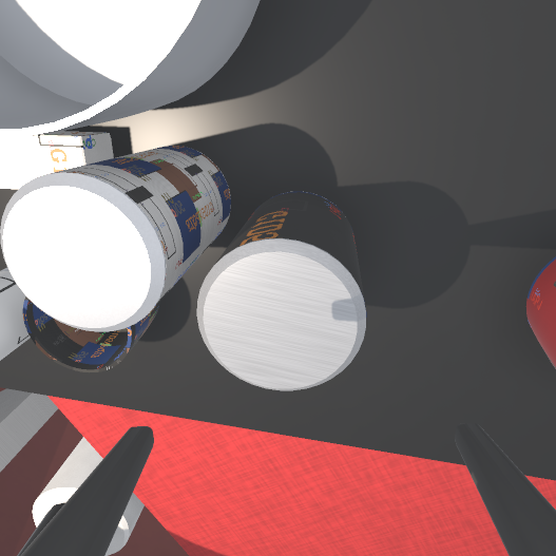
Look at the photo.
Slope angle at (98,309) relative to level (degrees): 0
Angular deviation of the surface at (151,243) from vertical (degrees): 45
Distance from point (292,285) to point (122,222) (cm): 6.8
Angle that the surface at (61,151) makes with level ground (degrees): 0
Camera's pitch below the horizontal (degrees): 67
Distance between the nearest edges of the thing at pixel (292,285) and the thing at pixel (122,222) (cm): 1.2
